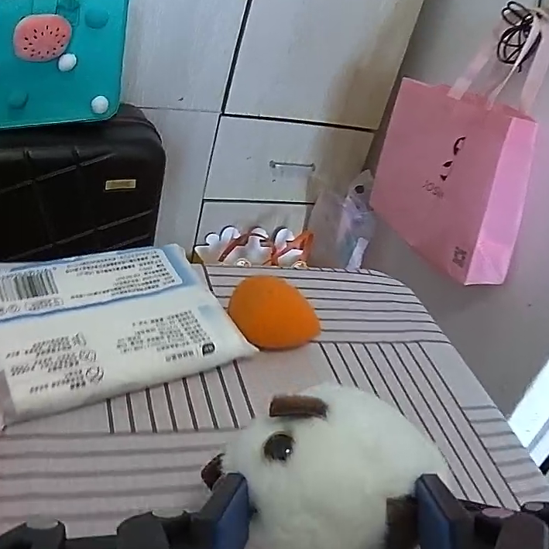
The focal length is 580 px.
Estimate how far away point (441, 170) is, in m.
0.834
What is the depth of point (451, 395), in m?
0.334
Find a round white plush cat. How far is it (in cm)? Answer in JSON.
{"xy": [331, 465], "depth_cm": 14.6}
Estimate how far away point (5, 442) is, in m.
0.217
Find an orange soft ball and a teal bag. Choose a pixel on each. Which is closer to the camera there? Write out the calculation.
Orange soft ball: at (270, 311), depth ≈ 29.8 cm
Teal bag: at (12, 53), depth ≈ 59.1 cm
Comparison: 29.8 < 59.1
Closer: orange soft ball
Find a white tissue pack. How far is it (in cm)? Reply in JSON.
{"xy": [68, 333], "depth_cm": 24.9}
